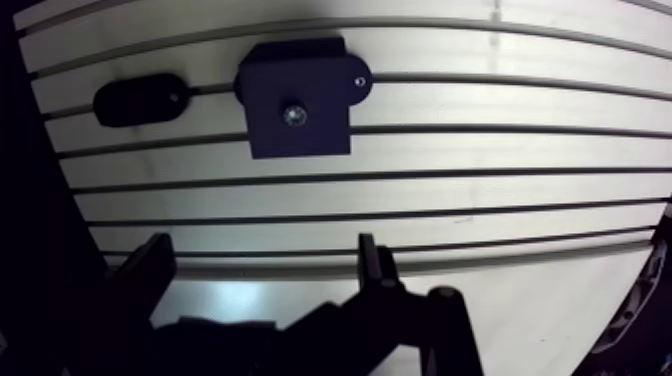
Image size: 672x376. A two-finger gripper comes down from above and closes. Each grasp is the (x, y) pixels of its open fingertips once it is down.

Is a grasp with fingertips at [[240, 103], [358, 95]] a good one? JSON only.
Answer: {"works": true}

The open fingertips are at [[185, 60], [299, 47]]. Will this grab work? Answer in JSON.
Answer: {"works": false, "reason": "finger_hits_object"}

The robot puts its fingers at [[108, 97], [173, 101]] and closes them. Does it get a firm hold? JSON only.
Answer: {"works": false, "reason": "too_narrow"}

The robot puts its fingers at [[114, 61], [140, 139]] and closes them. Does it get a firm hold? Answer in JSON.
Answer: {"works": true}

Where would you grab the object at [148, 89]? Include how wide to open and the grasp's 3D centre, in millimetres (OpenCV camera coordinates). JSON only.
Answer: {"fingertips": [[136, 63], [143, 133]], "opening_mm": 72, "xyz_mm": [-182, -94, 321]}

